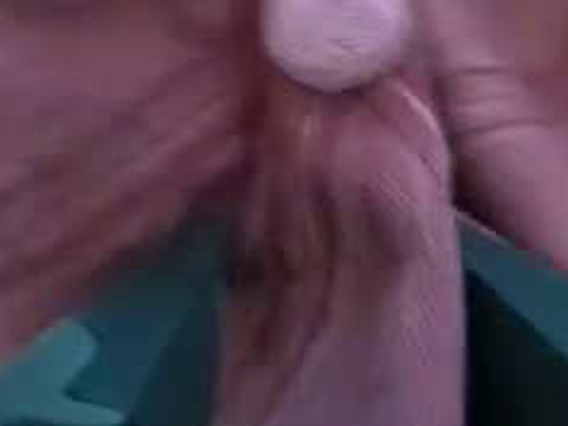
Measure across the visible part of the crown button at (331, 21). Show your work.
True size ≈ 1.6 cm
Edges: (264, 35), (408, 6)
Apparent size = √((408 − 264)² + (35 − 6)²) = 147 px
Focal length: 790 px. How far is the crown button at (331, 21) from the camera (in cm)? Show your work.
Depth = focal length × true size / apparent size = 790 × 1.6 / 147 = 8.6 cm
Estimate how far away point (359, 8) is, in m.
0.085
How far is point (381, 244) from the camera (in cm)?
8.2
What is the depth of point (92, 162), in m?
0.097
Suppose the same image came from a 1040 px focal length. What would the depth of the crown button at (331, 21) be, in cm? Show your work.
Depth = focal length × true size / apparent size = 1040 × 1.6 / 147 = 11.3 cm
